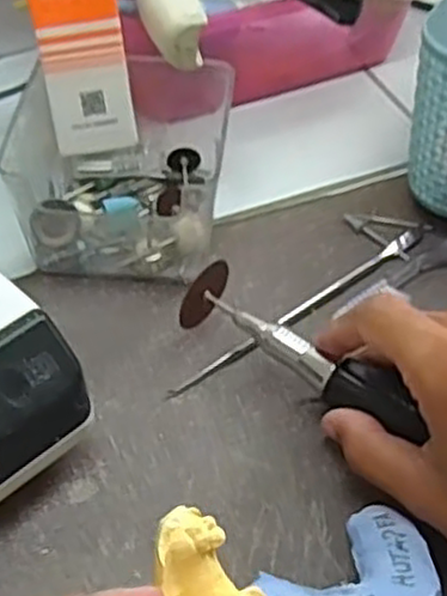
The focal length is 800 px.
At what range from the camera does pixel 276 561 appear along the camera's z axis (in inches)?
11.52

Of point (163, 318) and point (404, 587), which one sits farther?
point (163, 318)

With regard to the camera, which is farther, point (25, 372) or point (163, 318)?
point (163, 318)

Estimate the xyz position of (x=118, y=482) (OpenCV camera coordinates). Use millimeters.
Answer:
(-42, 75, 314)

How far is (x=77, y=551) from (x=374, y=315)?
0.461 feet

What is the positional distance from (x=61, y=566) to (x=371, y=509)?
11.9cm

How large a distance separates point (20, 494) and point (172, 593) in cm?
11.3

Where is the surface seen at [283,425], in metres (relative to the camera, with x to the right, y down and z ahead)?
(0.026, 0.055, 0.337)

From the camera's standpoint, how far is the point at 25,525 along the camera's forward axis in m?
0.300

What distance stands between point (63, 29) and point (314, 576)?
262 millimetres

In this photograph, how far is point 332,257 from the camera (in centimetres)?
40.2

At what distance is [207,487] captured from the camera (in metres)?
0.315

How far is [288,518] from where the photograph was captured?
12.10 inches

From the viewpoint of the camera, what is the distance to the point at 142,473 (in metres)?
0.318

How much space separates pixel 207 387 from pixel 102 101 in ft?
0.485

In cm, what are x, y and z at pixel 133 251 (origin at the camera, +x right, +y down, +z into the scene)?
(-4.4, -2.1, 39.0)

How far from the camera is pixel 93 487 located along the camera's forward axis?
1.022 feet

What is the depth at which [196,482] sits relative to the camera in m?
0.316

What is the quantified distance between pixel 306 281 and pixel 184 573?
0.199 metres

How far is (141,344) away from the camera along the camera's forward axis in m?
0.364
